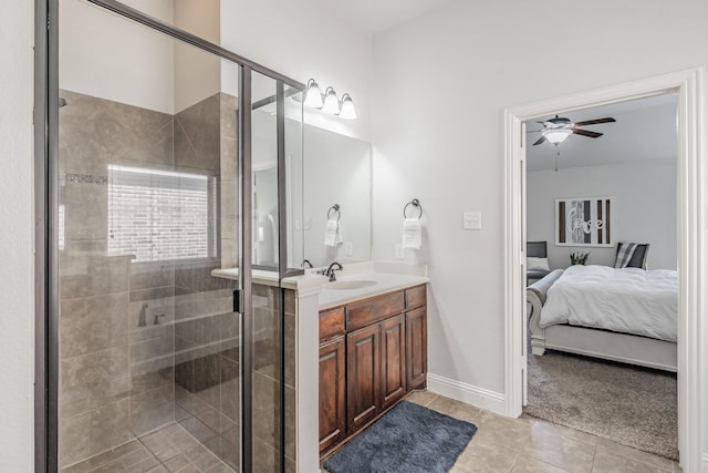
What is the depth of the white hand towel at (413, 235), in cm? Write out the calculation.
Edge pixels: (412, 218), (412, 249)
True size: about 24.0 cm
Apparent size = 249 - 218 = 31 px
Focal length: about 360 px
Depth = focal length * true size / apparent size = 360 * 24.0 / 31 = 278.7 cm
